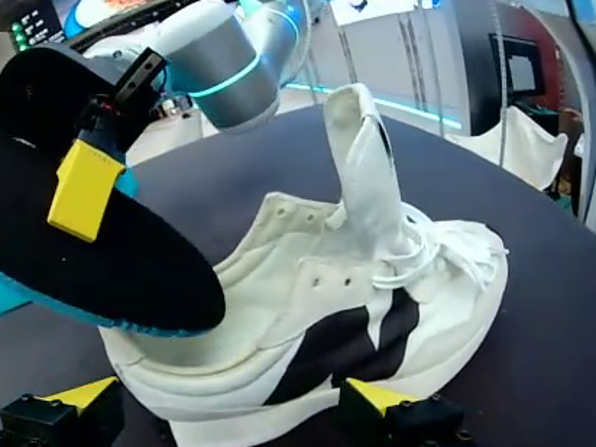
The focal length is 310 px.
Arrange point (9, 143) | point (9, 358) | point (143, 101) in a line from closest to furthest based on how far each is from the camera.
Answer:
point (9, 143), point (143, 101), point (9, 358)

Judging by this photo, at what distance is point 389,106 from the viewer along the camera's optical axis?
156.15 inches

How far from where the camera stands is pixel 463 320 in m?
0.161

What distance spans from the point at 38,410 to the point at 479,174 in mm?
516

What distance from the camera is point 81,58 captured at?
141mm

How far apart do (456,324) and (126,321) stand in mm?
173

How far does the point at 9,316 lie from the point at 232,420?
47.3 centimetres

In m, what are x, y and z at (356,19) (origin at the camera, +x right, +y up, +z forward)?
(0.990, 2.910, 3.627)

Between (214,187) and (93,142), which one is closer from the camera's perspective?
(93,142)

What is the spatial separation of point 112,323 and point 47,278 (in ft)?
0.087

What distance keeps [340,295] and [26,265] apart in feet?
0.412

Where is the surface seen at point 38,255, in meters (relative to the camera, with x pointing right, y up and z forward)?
(-0.083, -0.007, 0.072)

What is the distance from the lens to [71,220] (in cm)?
9.0

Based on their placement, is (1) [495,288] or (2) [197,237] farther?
(2) [197,237]

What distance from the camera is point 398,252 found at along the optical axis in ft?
0.489

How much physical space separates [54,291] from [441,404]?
0.121 metres

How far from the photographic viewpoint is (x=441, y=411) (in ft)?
0.216

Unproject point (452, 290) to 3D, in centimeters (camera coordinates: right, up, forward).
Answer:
(9.4, -3.5, 16.4)

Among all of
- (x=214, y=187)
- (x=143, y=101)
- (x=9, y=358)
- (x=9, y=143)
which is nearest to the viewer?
(x=9, y=143)

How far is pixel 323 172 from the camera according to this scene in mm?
493

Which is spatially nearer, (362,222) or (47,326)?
(362,222)

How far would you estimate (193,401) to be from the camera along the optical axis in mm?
123

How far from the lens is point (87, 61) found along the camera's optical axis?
146 mm
